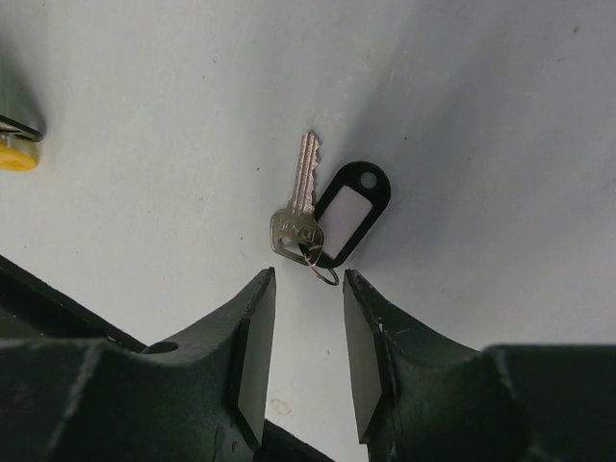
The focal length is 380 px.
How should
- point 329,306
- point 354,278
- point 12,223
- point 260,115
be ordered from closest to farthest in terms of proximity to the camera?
point 354,278 < point 260,115 < point 329,306 < point 12,223

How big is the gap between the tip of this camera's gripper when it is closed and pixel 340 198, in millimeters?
34

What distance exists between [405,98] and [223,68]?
0.072m

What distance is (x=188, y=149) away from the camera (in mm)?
168

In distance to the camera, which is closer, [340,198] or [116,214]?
[340,198]

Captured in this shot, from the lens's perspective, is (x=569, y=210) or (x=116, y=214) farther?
(x=116, y=214)

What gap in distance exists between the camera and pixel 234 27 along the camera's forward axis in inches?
5.59

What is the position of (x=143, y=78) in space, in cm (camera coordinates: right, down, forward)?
(-7.3, -6.7, 16.1)

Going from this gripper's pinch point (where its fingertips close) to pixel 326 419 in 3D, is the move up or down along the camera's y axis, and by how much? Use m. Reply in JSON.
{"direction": "down", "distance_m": 0.089}

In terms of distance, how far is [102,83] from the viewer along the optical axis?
6.57 inches

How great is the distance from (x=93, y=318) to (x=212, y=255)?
11.5 cm

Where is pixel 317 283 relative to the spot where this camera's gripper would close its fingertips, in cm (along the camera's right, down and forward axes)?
(0.3, 0.6, 2.6)

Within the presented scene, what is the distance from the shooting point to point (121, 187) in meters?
0.187

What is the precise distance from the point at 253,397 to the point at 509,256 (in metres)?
0.109

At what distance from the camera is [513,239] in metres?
0.141

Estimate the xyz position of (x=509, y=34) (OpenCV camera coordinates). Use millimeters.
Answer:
(62, -63, 118)

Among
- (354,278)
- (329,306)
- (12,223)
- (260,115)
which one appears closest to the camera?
(354,278)

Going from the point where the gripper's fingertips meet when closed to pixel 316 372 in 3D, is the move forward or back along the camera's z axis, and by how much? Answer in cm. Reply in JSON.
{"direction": "forward", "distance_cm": 5.0}

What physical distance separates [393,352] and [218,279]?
0.139 metres

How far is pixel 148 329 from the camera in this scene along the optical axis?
22.6 centimetres

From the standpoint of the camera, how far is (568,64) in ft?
0.380

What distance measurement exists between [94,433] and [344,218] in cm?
13.0

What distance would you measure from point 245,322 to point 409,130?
0.092 metres

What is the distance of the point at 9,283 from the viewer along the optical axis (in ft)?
0.823

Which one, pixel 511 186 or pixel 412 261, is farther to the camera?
pixel 412 261

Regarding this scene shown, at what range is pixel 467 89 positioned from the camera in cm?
12.7

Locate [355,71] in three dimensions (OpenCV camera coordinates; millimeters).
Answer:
(16, -58, 135)
